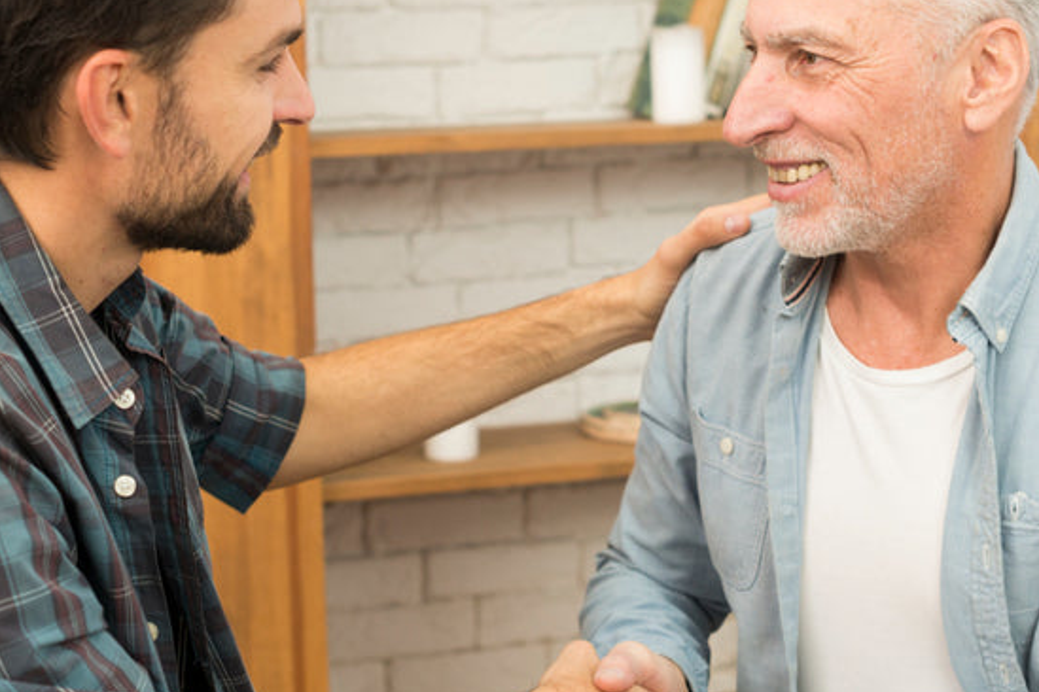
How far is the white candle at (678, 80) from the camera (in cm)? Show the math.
Opposite edges: (676, 25), (680, 125)
Actual size ≈ 16.0 cm
Size in pixels = sqrt((680 - 676)^2 + (125 - 25)^2) = 100 px
Focal length ≈ 1770 px
Depth = focal length * actual size / size in pixels = 1770 * 16.0 / 100 = 283.2 cm
